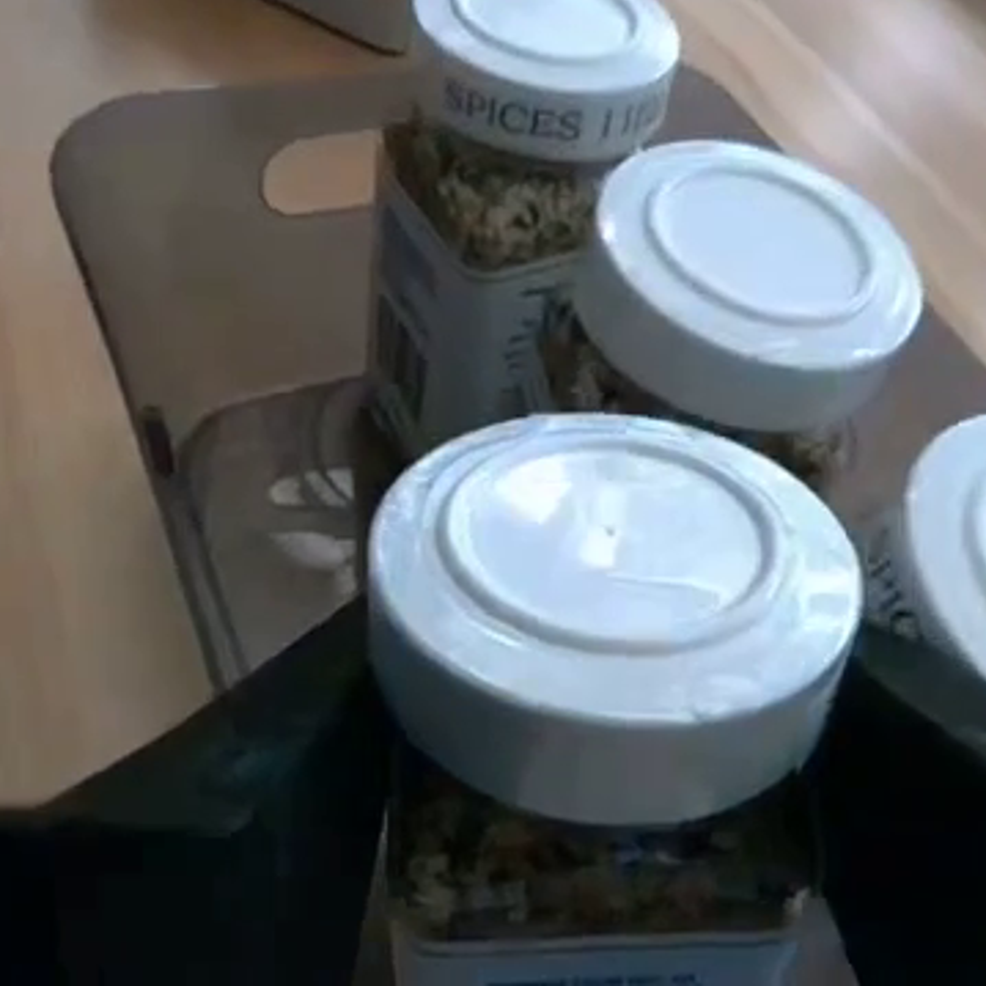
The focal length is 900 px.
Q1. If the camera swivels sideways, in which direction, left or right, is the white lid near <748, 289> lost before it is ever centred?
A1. Left.

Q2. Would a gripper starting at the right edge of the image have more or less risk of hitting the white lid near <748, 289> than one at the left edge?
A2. More.

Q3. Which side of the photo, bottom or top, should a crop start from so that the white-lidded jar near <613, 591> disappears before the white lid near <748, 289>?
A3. Bottom.

